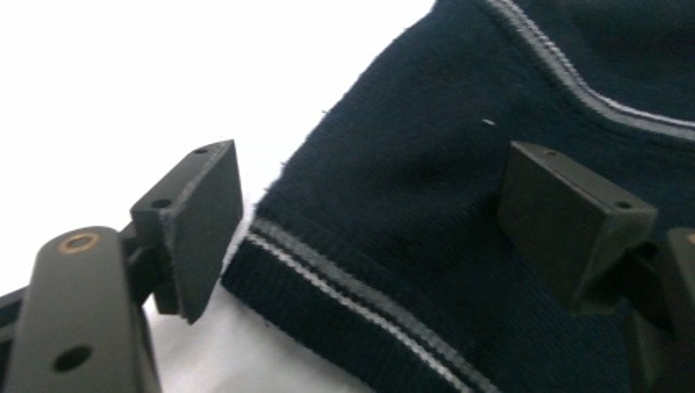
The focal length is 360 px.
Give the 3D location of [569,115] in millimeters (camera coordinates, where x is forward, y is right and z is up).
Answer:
(133, 84, 31)

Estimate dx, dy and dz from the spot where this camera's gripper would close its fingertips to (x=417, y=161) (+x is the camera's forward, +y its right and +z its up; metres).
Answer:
(0.000, 0.016, 0.006)

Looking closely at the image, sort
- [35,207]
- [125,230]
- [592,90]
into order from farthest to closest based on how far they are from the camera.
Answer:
[592,90] → [35,207] → [125,230]

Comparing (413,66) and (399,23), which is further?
(399,23)

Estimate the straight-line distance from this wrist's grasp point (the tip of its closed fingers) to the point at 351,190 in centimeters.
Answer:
0.8

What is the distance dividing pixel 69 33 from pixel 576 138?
0.597 ft

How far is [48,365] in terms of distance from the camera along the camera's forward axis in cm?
4.9

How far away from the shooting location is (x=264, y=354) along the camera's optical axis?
0.097 m

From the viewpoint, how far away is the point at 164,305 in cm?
7.8

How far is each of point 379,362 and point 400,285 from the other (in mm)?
20

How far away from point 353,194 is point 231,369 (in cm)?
5.7

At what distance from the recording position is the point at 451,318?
9.8 cm

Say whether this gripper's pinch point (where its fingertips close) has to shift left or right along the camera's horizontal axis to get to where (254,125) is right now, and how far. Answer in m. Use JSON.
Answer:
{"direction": "left", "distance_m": 0.036}

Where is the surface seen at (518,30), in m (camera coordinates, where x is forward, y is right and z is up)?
(0.132, 0.064, 0.062)

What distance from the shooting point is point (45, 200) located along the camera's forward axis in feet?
0.336

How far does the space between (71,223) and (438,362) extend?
10.7cm

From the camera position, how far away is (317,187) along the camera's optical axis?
10.1 centimetres

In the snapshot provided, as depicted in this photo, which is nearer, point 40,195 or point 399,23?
point 40,195

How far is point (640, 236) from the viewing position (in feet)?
0.242

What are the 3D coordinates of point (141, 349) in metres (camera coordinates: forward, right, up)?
(0.053, -0.031, -0.023)

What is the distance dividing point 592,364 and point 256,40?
0.152 meters

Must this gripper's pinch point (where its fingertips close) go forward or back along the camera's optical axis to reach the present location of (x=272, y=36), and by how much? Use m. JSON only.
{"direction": "forward", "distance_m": 0.025}

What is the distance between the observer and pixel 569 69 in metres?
0.136

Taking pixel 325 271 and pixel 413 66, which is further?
pixel 413 66

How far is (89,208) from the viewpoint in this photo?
10.1cm

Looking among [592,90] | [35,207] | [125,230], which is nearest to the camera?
[125,230]

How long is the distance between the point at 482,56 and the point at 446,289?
0.279 ft
